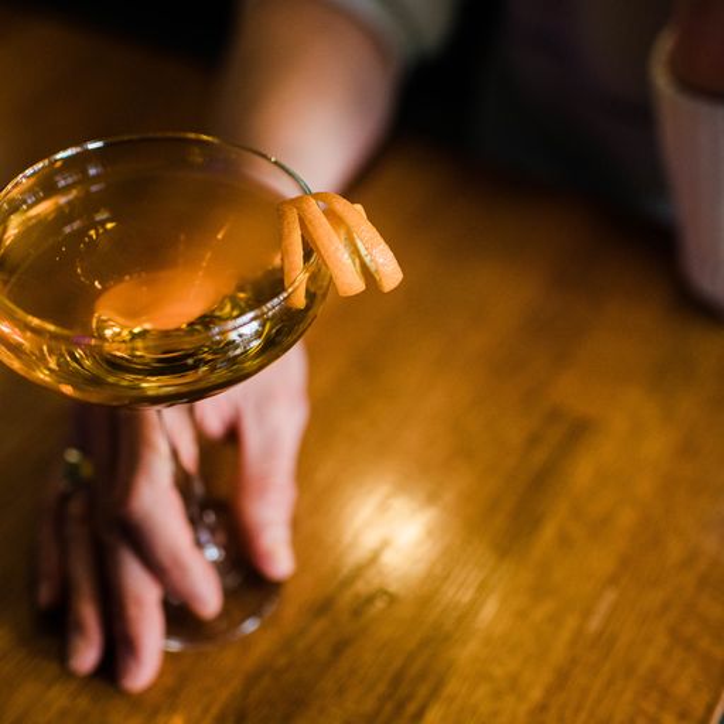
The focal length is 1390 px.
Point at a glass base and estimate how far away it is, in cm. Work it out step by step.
Position in the image: (235, 587)
Opposite edges: (209, 646), (224, 508)
Apparent size = √((224 - 209)² + (646 - 508)²) = 139 px
Real size ≈ 4.9 cm
Distance = focal length × real size / apparent size = 1390 × 4.9 / 139 = 49.0 cm
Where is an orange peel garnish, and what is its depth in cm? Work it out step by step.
Position in the image: (334, 245)
Opposite edges: (279, 214), (400, 280)
Apparent size = √((400 - 279)² + (280 - 214)²) = 138 px
Real size ≈ 4.1 cm
Distance = focal length × real size / apparent size = 1390 × 4.1 / 138 = 41.3 cm
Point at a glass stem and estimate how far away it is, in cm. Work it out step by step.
Position in the image: (194, 497)
Opposite edges: (160, 407), (217, 562)
Apparent size = √((217 - 160)² + (562 - 407)²) = 165 px
Real size ≈ 5.9 cm
Distance = focal length × real size / apparent size = 1390 × 5.9 / 165 = 49.7 cm
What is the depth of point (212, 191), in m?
0.466
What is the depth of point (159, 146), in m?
0.458
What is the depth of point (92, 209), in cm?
45.5
